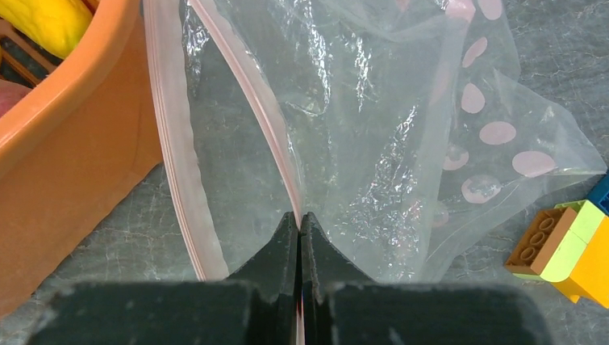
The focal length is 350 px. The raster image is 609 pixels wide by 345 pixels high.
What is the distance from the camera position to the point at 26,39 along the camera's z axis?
27.8 cm

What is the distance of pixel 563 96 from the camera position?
1.115 ft

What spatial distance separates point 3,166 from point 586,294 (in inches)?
14.53

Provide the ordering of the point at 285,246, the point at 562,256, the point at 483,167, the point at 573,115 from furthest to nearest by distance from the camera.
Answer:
the point at 573,115 → the point at 483,167 → the point at 562,256 → the point at 285,246

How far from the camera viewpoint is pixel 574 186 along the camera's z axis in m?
0.319

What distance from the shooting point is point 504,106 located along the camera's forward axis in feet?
1.072

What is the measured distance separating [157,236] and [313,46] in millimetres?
198

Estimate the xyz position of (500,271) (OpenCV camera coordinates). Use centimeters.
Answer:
(16.7, 8.4, 29.4)

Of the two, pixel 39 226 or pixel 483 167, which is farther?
pixel 483 167

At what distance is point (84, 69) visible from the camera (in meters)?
0.122

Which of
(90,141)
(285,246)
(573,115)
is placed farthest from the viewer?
(573,115)

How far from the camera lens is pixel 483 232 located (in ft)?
0.984

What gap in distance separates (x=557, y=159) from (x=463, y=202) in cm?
10.6

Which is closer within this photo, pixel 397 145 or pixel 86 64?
pixel 86 64

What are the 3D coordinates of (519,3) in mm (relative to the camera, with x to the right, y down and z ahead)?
(221, -173, 359)

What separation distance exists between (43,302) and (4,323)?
0.027m

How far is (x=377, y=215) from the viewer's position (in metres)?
0.281

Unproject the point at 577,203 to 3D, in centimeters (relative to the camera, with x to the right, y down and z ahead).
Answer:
(22.9, 2.6, 29.0)

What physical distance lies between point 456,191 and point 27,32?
0.352m

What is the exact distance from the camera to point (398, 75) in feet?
0.996

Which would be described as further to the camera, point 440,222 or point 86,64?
point 440,222

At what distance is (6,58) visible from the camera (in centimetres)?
27.1

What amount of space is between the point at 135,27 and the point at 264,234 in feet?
0.597
